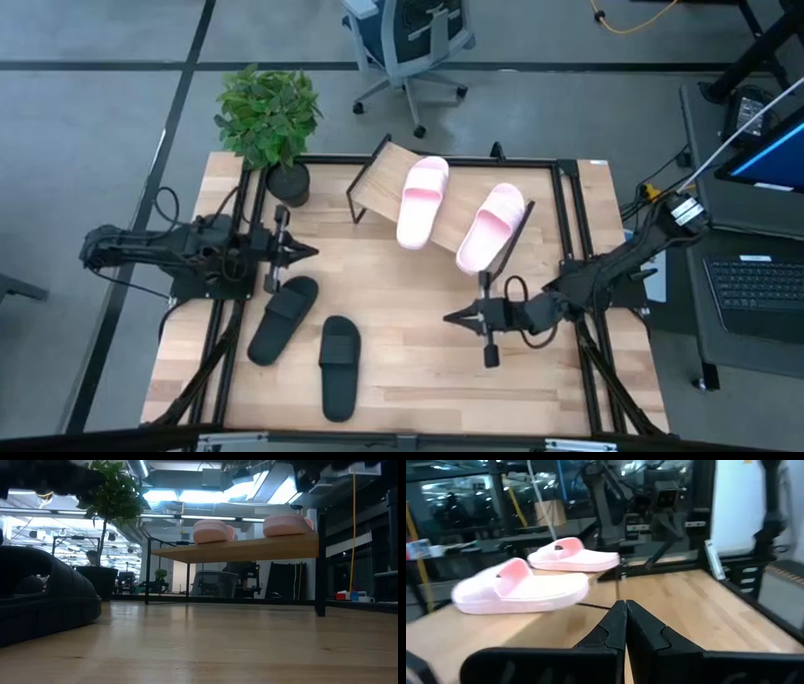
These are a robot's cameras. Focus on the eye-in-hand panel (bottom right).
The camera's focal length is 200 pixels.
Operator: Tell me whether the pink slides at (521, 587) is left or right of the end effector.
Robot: left
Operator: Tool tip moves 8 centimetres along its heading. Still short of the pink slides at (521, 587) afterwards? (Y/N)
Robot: Y
